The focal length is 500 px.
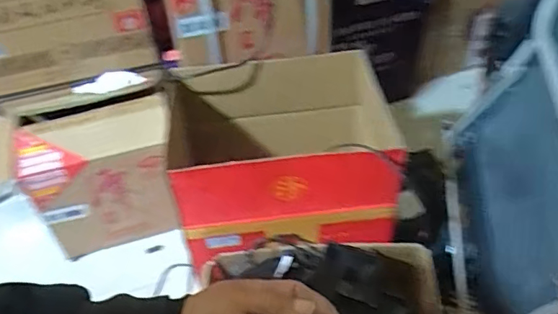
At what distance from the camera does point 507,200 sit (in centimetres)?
82.7

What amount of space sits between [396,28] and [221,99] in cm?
52.8

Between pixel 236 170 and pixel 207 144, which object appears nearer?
pixel 236 170

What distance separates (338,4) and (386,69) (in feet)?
0.815

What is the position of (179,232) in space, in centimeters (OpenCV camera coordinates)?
(-23.2, 17.7, 116.2)

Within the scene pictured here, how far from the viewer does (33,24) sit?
0.999 meters

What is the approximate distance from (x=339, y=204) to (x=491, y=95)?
1.241 feet

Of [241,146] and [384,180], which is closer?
[384,180]

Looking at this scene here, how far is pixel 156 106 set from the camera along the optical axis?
3.375ft

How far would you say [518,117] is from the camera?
84.5cm

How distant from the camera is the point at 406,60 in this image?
134.4 centimetres

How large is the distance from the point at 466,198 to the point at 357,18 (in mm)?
544

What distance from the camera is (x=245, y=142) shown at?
1.094 metres

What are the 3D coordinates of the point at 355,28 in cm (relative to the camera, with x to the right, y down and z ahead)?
(19.5, -32.6, 126.6)

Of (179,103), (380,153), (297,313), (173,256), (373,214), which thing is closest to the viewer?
(297,313)

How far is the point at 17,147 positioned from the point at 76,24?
27.5 centimetres

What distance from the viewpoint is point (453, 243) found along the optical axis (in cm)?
102.0

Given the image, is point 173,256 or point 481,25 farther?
point 481,25

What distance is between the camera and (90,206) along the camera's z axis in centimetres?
106.9

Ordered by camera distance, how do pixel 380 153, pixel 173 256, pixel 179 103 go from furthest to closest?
pixel 173 256
pixel 179 103
pixel 380 153

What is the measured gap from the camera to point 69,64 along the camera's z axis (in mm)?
1065

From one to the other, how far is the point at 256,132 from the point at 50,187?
1.409 ft

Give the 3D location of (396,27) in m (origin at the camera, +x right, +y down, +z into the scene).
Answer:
(0.298, -0.331, 1.271)
